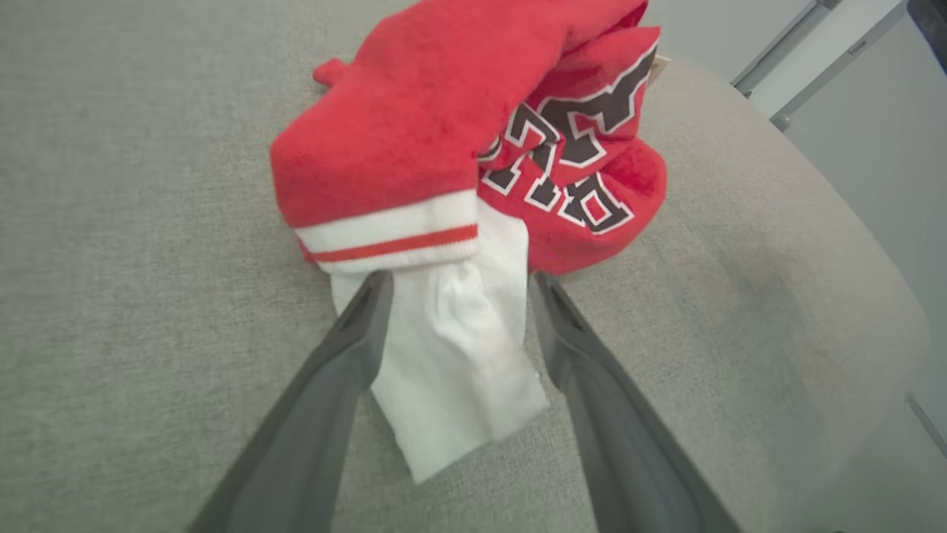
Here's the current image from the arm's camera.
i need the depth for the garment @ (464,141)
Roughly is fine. Somewhere near 98 mm.
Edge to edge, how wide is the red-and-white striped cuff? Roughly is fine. 17 mm wide.
